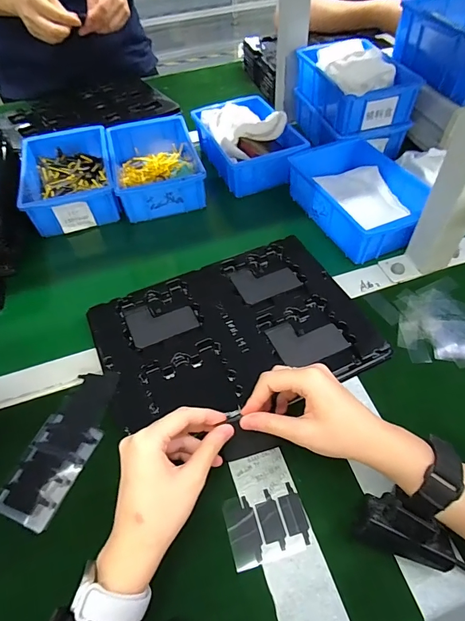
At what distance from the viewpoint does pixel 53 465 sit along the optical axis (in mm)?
382

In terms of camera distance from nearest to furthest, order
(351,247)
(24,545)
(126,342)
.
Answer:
(24,545) → (126,342) → (351,247)

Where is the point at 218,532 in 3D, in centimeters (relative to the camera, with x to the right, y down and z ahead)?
(-1.2, 19.5, 33.0)

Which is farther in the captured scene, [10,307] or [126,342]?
[10,307]

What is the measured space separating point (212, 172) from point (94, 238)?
24.1 cm

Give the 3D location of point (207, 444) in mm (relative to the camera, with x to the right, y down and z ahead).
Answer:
(-21, 112, 314)

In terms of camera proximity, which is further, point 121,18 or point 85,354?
point 121,18

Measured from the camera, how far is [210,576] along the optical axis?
0.31 meters

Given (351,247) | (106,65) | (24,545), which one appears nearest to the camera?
(24,545)

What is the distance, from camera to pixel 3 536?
1.147ft

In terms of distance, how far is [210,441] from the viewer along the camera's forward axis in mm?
317

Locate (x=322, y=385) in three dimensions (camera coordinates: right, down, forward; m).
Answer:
(0.073, 0.061, 0.305)

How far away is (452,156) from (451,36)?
0.30 m

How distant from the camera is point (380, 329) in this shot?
45.0cm

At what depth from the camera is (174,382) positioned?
0.43 m

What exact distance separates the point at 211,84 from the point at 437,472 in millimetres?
942

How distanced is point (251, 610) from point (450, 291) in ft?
1.40

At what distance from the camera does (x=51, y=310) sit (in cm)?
64.2

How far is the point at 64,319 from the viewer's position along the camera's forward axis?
65.6 cm

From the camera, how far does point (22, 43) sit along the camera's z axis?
34.38 inches

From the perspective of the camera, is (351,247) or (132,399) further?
(351,247)

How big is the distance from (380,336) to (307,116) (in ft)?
1.59

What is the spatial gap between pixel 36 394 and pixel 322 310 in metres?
0.34
